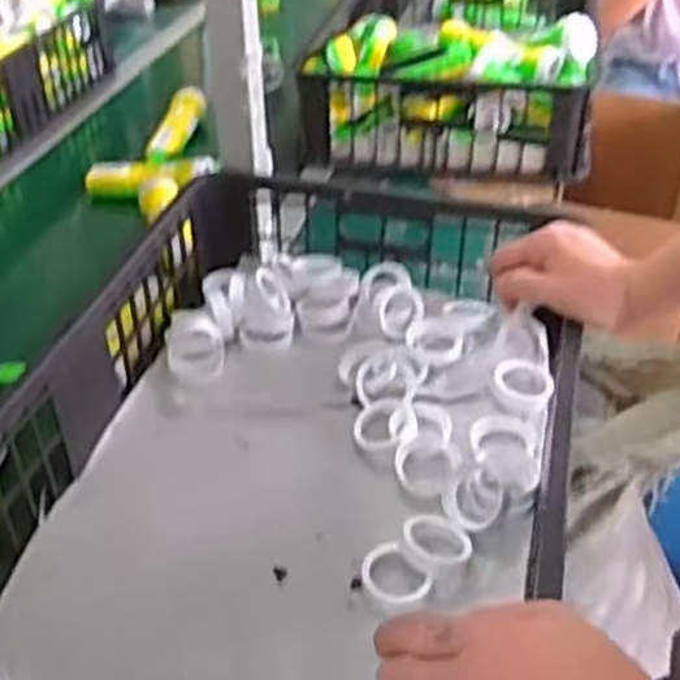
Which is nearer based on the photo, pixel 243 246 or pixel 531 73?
pixel 243 246

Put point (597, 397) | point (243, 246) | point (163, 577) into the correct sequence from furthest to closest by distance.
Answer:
point (597, 397) → point (243, 246) → point (163, 577)

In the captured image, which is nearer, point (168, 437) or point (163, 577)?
point (163, 577)

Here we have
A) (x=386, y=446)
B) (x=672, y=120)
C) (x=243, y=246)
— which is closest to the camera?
(x=386, y=446)

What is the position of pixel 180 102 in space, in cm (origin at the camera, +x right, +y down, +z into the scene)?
(-24.3, -36.1, 131.7)

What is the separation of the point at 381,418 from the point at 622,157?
0.847m

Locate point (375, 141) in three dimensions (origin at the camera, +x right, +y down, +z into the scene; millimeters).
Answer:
(46, -266, 1171)

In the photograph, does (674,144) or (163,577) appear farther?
(674,144)

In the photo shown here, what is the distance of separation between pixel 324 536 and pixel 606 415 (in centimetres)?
49.3

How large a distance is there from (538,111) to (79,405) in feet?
2.300

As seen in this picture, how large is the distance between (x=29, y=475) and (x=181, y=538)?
12.6cm

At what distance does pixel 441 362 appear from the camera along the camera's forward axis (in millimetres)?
835

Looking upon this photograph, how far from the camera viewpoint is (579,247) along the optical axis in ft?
2.286

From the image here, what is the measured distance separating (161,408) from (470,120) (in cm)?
58.5

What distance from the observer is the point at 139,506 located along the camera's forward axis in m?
0.712

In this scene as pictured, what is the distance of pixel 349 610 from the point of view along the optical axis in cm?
62.8

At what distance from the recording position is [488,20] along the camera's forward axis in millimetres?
1582

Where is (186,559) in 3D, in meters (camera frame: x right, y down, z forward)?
(-0.118, 0.167, 0.675)

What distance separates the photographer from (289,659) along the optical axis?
60.0cm

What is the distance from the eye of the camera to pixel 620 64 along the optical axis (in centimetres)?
185.7

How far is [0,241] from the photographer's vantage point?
4.105 ft

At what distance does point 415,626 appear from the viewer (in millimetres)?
439

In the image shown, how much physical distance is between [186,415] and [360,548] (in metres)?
0.217
